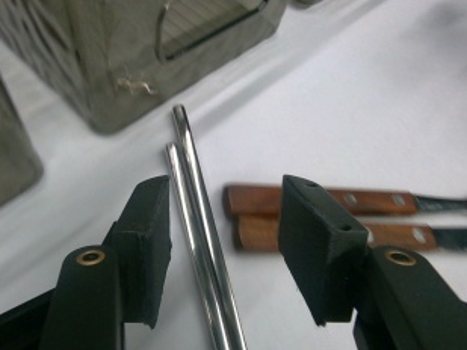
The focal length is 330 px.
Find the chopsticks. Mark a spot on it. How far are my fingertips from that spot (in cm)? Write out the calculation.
Where the fingertips would meet: pixel (224, 202), depth ≈ 11.4 cm
Chopsticks: pixel (194, 227), depth ≈ 15.2 cm
Forward = object depth - fingertip depth = 15.2 - 11.4 = 3.8 cm
Right of the fingertips ≈ -1.1 cm
Down from the fingertips ≈ 1.4 cm
Total distance = √(forward² + right² + down²) = √(3.8² + (-1.1)² + 1.4²) = 4.2 cm
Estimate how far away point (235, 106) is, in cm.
19.2
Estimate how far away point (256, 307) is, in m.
0.140
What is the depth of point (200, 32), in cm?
16.9
